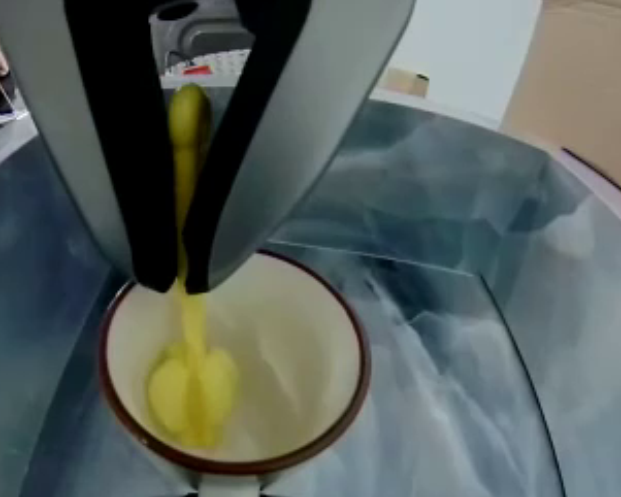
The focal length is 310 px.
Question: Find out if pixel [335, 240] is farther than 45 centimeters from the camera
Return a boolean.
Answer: False

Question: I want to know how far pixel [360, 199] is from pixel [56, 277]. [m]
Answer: That's roughly 0.221 meters.

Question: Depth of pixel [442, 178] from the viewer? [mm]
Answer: Close to 253 millimeters.

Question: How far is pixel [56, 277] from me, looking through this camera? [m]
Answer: It's roughly 0.142 meters from the lens.

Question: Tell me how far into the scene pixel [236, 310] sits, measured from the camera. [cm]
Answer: It's about 11.6 centimeters away.

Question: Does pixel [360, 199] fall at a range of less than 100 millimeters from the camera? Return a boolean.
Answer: False

